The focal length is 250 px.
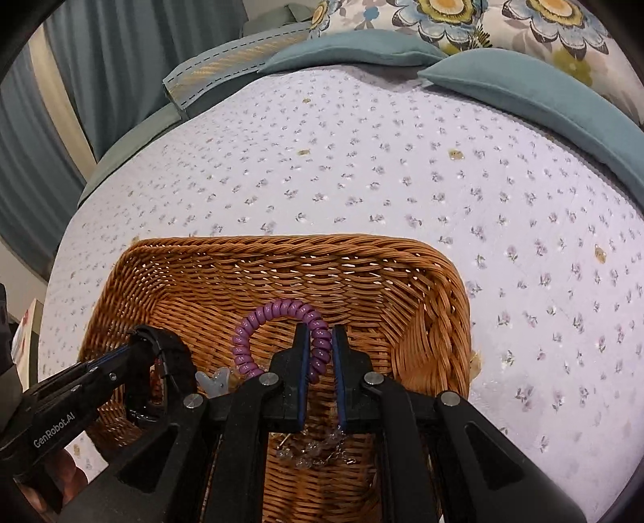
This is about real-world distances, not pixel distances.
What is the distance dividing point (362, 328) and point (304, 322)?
5.1 cm

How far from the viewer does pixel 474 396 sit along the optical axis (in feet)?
0.392

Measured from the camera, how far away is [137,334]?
0.128 metres

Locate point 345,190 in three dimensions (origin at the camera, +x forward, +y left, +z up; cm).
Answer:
(26.0, -2.7, 8.5)

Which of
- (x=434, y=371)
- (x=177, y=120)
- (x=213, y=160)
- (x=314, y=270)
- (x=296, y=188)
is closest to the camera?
(x=434, y=371)

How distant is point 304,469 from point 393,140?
0.370 m

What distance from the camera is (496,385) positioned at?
0.118 meters

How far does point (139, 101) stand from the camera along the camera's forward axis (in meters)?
1.213

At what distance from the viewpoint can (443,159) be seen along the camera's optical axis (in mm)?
258

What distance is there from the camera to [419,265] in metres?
0.112

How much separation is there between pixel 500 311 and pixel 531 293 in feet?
0.162

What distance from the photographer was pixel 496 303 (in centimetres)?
15.5

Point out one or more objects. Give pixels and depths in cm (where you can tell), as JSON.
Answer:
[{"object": "jewelry", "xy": [310, 449], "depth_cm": 11.5}, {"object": "purple coil bracelet", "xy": [274, 316]}]

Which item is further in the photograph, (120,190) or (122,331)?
(120,190)

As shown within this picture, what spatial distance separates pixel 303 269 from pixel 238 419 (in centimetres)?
9.7

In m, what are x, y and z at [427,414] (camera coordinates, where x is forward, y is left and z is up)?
(0.065, -0.034, -0.047)

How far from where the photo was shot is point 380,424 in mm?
65

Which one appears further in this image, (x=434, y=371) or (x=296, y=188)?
(x=296, y=188)
